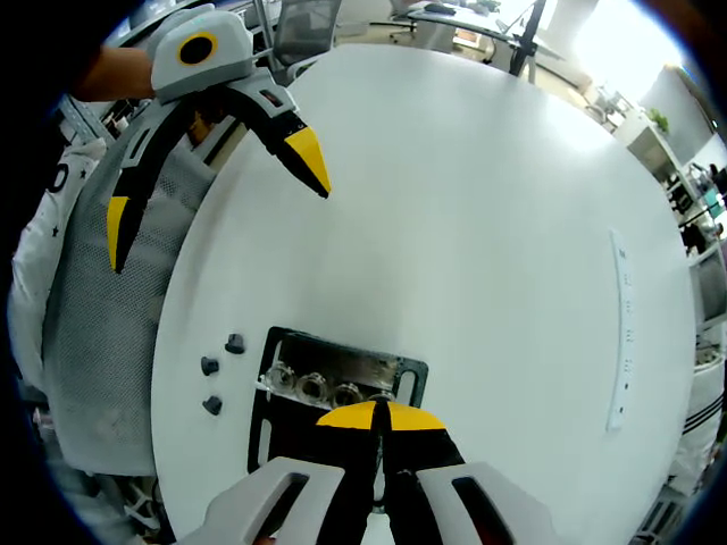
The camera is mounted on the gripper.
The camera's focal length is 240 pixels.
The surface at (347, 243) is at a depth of 0.214 metres.
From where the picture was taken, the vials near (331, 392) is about 0.137 metres away.
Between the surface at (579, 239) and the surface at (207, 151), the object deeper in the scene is the surface at (207, 151).
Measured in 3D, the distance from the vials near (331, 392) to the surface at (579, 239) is 0.330 metres.
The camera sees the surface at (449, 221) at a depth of 0.222 metres.
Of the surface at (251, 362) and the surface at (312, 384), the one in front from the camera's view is the surface at (312, 384).
